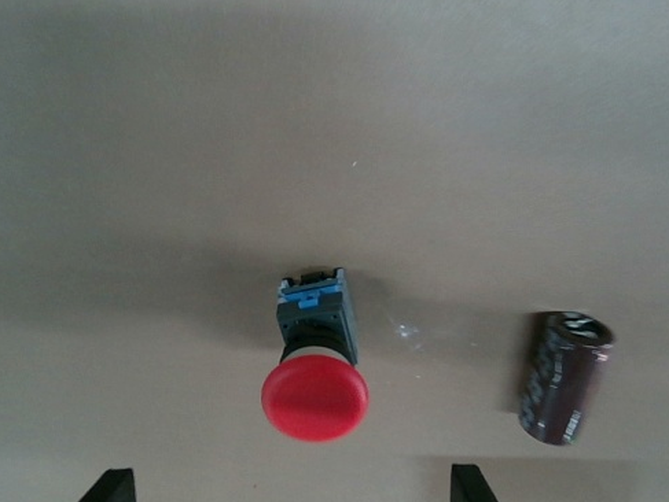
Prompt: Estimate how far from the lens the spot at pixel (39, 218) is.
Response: 24 cm

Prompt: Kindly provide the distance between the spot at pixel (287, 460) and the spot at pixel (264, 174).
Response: 17 cm

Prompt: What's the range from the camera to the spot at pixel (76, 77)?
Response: 22 cm

